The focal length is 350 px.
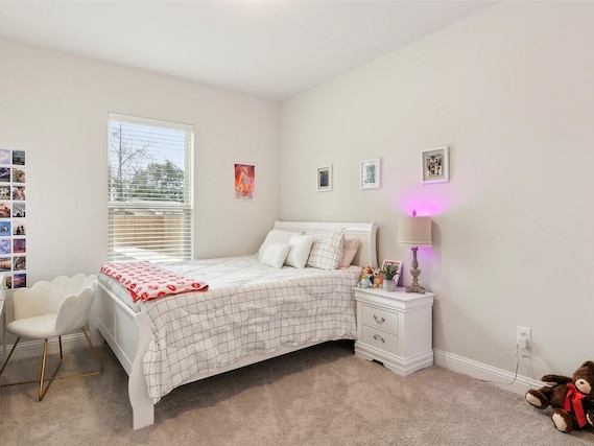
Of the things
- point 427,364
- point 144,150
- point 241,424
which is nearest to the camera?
point 241,424

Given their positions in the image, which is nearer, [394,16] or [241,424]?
[241,424]

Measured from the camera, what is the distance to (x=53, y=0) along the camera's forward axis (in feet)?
7.61

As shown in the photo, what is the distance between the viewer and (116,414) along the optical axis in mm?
2030

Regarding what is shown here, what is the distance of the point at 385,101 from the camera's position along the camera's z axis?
10.7 feet

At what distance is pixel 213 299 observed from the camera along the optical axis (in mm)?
2245

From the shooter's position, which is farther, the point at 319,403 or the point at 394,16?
the point at 394,16

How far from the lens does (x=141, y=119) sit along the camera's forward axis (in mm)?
3470

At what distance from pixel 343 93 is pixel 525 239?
2175mm

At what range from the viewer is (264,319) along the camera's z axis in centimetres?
249

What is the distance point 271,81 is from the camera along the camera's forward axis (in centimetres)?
384

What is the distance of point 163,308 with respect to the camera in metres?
2.02

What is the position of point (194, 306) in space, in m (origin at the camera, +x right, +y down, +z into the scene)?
(-0.64, 0.52, 2.15)

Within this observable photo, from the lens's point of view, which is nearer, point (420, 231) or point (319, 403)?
point (319, 403)

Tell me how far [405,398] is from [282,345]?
89 cm

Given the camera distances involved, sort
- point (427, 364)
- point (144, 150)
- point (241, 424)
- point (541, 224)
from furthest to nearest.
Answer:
point (144, 150) → point (427, 364) → point (541, 224) → point (241, 424)

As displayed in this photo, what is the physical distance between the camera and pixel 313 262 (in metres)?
3.31

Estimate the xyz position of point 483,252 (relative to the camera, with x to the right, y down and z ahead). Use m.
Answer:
(1.35, 0.21, 2.60)

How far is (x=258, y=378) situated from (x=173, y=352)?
30.1 inches

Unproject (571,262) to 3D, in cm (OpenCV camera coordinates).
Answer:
(167, 24, 222)

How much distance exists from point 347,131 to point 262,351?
2.30 meters

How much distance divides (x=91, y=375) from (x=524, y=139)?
346 centimetres

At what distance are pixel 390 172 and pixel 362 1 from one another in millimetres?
1378
